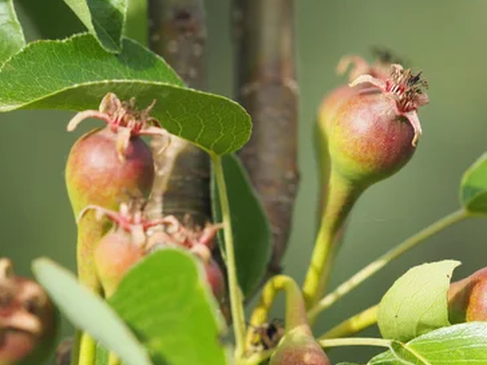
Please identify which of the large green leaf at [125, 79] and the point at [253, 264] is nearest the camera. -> The large green leaf at [125, 79]
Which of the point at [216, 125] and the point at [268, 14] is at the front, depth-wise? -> The point at [216, 125]
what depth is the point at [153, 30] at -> 33.8 cm
